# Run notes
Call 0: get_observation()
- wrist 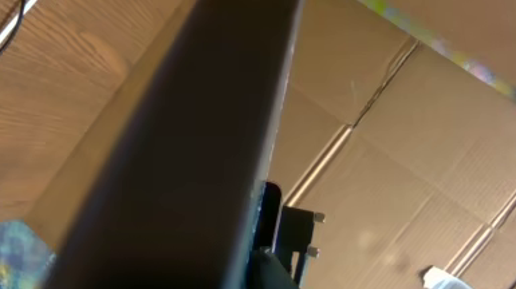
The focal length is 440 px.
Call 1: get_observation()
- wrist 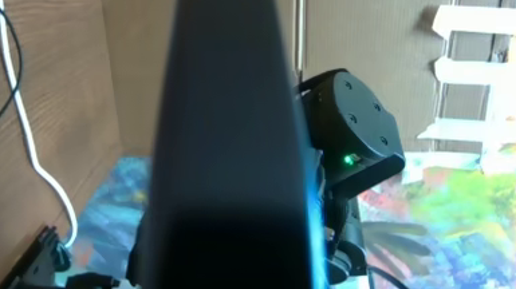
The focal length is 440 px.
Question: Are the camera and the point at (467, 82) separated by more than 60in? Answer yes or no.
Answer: no

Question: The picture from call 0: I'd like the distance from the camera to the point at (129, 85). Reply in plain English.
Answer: By my estimate, the point at (129, 85) is 35.5in from the camera.

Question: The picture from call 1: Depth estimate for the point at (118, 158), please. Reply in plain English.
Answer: From where the picture was taken, the point at (118, 158) is about 41.1in away.

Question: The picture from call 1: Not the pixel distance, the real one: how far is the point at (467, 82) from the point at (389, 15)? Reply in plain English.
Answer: Taking depth into account, the point at (467, 82) and the point at (389, 15) are 9.0in apart.

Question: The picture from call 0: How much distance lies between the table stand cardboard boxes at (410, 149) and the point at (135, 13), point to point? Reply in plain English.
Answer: The table stand cardboard boxes at (410, 149) and the point at (135, 13) sit about 23.3in from each other.

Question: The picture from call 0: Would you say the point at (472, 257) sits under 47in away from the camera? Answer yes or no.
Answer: yes

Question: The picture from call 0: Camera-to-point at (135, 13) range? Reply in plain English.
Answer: In camera coordinates, the point at (135, 13) has a depth of 30.0in.

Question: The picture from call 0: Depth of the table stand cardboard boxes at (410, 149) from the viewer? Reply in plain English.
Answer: The distance between the lens and the table stand cardboard boxes at (410, 149) is 35.5in.

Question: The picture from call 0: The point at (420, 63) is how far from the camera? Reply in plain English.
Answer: The estimated depth of the point at (420, 63) from the camera is 35.8in.

